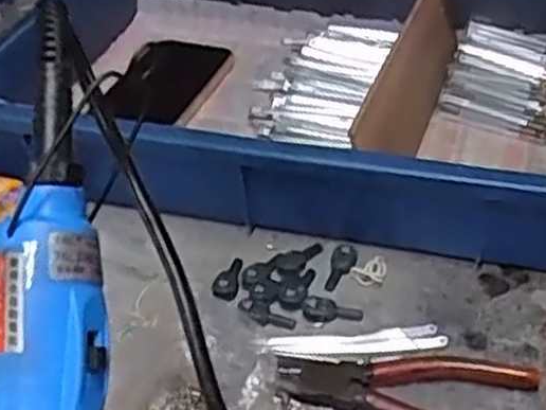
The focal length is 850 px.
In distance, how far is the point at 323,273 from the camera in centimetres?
51.9

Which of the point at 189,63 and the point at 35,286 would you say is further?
the point at 189,63

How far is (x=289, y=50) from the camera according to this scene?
2.218 ft

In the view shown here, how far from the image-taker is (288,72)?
63.1cm

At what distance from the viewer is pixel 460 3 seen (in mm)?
654

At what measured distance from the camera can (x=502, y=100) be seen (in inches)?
24.45

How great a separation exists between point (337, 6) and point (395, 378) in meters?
0.360

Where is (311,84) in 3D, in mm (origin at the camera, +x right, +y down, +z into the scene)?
(29, -89, 622)

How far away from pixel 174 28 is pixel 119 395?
39.5cm

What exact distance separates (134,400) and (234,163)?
0.146 m

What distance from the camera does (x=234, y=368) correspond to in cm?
41.7

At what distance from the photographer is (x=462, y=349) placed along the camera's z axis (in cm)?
46.1

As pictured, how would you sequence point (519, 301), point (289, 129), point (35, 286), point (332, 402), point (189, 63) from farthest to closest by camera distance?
point (189, 63) → point (289, 129) → point (519, 301) → point (332, 402) → point (35, 286)

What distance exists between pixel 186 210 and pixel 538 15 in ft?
1.030

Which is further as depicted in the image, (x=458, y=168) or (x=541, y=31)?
(x=541, y=31)

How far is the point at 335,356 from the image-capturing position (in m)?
0.461

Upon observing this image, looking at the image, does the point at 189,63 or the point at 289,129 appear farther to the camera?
the point at 189,63

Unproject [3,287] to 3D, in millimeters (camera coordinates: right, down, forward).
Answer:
(-81, 25, 261)

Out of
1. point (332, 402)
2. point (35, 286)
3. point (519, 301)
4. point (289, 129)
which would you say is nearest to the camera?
point (35, 286)

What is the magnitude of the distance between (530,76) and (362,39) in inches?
5.33

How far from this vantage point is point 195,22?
74.8cm

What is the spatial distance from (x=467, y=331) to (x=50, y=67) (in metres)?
0.287

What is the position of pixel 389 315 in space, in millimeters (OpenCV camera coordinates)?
(67, 63, 484)
